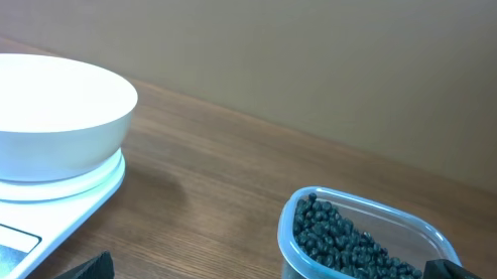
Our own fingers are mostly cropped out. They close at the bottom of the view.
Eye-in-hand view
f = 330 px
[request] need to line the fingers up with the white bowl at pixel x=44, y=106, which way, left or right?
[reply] left
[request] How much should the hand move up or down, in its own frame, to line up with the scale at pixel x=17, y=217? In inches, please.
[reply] 3.4 in down
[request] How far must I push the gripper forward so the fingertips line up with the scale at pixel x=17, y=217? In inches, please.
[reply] 5.7 in
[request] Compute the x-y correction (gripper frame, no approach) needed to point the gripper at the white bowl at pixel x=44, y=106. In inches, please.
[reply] 10.0 in left, 1.1 in down
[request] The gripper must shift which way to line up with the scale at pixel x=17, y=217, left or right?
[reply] left
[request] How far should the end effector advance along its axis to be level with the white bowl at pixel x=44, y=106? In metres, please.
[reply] 0.273 m
